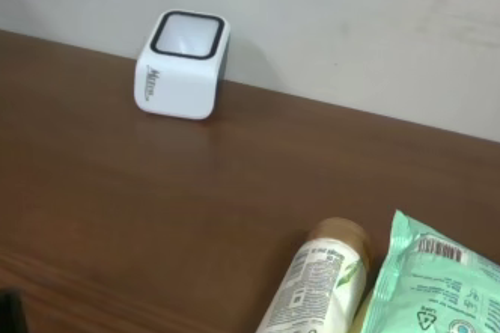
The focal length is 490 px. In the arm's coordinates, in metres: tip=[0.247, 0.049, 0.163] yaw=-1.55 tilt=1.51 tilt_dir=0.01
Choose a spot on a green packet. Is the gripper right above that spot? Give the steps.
Green packet: pixel (445, 291)
Where the gripper would land: below the image
Offset right in the image: about 0.106 m
Offset up in the image: about 0.119 m
Image right, in the arm's axes = (cos(yaw), sin(yaw)) = (cos(-1.55), sin(-1.55)) = (0.021, -1.000)
Image up, in the arm's axes = (-sin(yaw), cos(yaw)) = (1.000, 0.021)
Move = offset right * image right + offset up * image up = 0.106 * (0.021, -1.000) + 0.119 * (1.000, 0.021) = (0.121, -0.104) m
New position = tip + move = (0.247, 0.049) + (0.121, -0.104) = (0.368, -0.055) m
Distance to move = sqrt(0.121^2 + (-0.104)^2) = 0.160 m
Lined up (within 0.02 m)? 0.160 >= 0.02, so no
